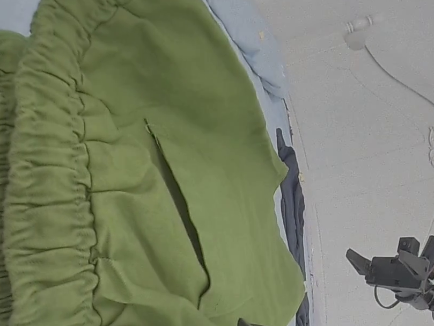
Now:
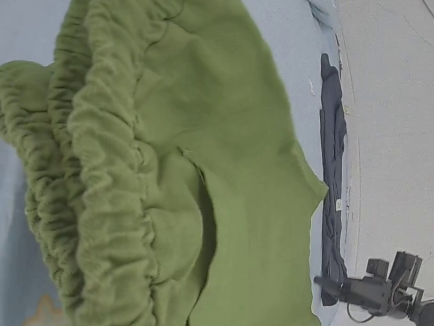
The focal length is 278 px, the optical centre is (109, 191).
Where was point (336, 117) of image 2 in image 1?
[295, 197]
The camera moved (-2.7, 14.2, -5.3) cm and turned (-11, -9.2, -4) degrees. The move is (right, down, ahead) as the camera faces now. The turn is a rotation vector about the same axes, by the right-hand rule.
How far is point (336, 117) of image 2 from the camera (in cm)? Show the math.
Same point in image 1: (295, 197)
Lens distortion: too large to triangulate
Depth ≈ 62.2 cm
